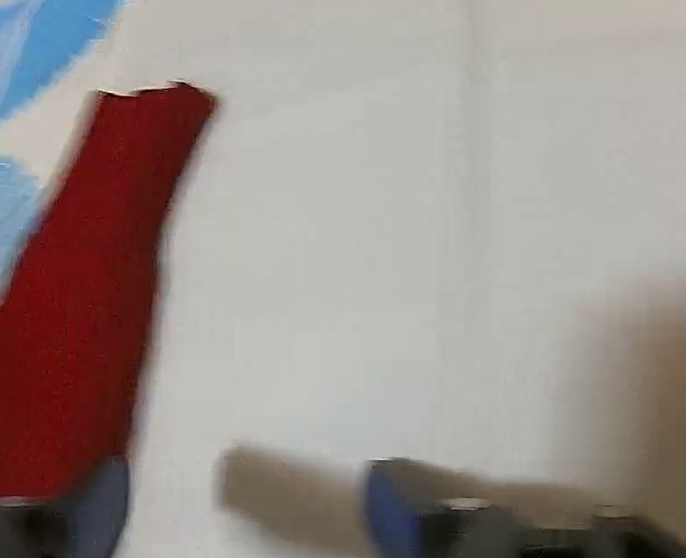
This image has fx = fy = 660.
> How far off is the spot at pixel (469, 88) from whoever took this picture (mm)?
202 millimetres.
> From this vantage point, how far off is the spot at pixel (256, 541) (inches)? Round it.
7 inches.
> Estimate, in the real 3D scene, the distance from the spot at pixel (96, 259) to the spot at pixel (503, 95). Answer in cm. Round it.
16 centimetres.
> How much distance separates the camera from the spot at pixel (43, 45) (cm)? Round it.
39 centimetres.
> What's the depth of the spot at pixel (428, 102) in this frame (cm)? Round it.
21 centimetres.
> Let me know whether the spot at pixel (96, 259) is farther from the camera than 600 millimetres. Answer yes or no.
No.
